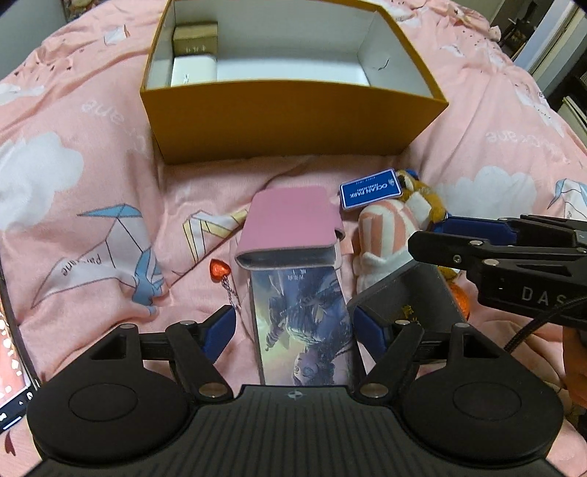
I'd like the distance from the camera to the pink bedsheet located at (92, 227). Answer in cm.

15.7 centimetres, roughly.

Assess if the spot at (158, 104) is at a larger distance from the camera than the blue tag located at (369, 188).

no

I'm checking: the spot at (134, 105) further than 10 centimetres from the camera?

yes

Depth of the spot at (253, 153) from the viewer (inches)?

Depth: 11.1 inches.

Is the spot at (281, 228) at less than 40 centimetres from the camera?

yes

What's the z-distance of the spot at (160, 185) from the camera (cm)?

It's roughly 25.0 centimetres from the lens.

